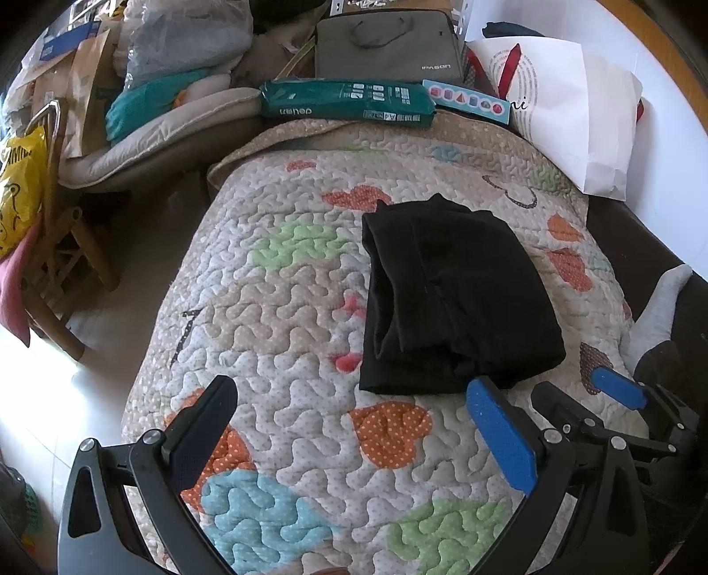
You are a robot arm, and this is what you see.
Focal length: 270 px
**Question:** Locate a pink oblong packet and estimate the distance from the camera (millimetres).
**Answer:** I don't see the pink oblong packet anywhere in the frame.

**Question:** Where in the image do you see the black pants, and how far from the camera (in millimetres)?
**Answer:** (452, 297), 194mm

**Question:** Depth comparison between the spot at pixel (382, 517) and the light blue box at (465, 100): which is farther?
**Answer:** the light blue box at (465, 100)

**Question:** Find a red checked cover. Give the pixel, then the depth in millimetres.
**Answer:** I can't tell, because I don't see any red checked cover.

**Question:** If I'm looking through this camera, how far away is the quilted heart-pattern bedspread at (288, 310)? A rough figure will do.
**Answer:** 229mm

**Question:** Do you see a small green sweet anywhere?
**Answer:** no

**Question:** Point to a green packet.
**Answer:** (345, 104)

